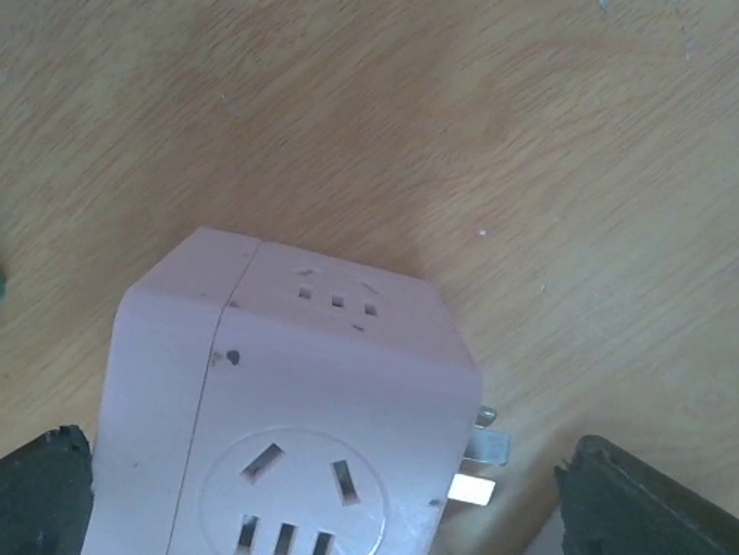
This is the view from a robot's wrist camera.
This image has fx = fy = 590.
Pixel x=20, y=205 sits 5 inches from the camera.
Relative to the camera, pixel x=694, y=144 sits at a depth of 6 inches.
Pixel x=349, y=126 sits 6 inches from the camera.
